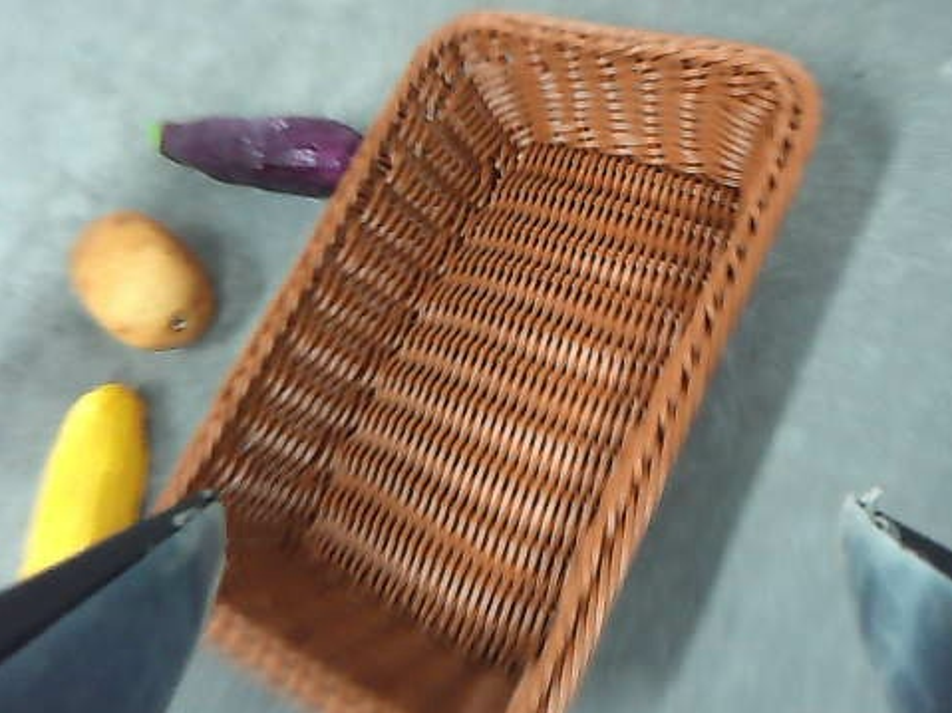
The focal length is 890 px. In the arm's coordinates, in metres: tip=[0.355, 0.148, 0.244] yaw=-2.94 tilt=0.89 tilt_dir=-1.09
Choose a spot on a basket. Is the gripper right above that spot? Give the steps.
Basket: pixel (515, 368)
Going straight down, the gripper lands at: (748, 688)
Error right in the picture ≈ -0.086 m
Error up in the picture ≈ 0.132 m
Picture right, in the arm's axes = (cos(yaw), sin(yaw)) = (cos(-2.94), sin(-2.94)) = (-0.980, -0.200)
Picture up, in the arm's axes = (-sin(yaw), cos(yaw)) = (0.200, -0.980)
Move = error right · picture right + error up · picture up = -0.086 · (-0.980, -0.200) + 0.132 · (0.200, -0.980) = (0.111, -0.112) m
New position = tip + move = (0.355, 0.148) + (0.111, -0.112) = (0.466, 0.036) m
Length of the move = √(0.111² + (-0.112)²) = 0.158 m
Lined up (within 0.02 m)? 0.158 ≥ 0.02, so no
